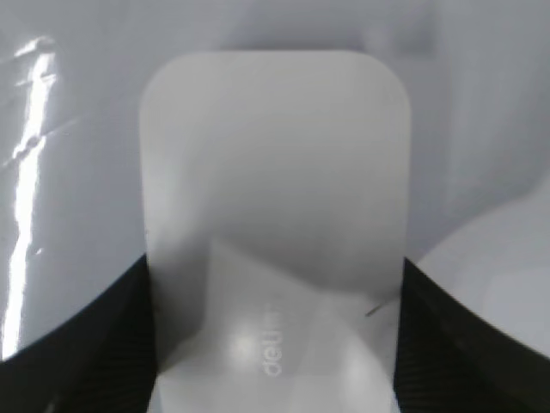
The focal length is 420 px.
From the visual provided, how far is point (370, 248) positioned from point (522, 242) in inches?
2.21

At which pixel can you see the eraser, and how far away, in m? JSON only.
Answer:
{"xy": [275, 172], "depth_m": 0.096}

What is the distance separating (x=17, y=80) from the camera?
0.122 m

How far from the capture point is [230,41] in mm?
114

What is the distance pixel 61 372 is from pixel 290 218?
53 mm

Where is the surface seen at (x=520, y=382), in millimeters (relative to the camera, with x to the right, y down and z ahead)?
(37, 30, 65)

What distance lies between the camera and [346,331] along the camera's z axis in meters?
0.103

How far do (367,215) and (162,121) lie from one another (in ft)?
0.168

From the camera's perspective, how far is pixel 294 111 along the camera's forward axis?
0.307ft

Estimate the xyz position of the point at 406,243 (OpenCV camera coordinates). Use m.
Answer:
(0.039, 0.016, 0.128)

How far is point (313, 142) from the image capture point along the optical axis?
0.310 feet

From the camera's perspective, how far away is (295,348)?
104 mm

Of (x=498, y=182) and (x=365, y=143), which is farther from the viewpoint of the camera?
(x=498, y=182)

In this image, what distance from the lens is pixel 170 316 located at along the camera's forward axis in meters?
0.106

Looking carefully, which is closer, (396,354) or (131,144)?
(396,354)

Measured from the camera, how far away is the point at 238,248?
3.94 inches

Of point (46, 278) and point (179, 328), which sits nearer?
point (179, 328)

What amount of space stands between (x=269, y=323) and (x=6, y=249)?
9.5 centimetres
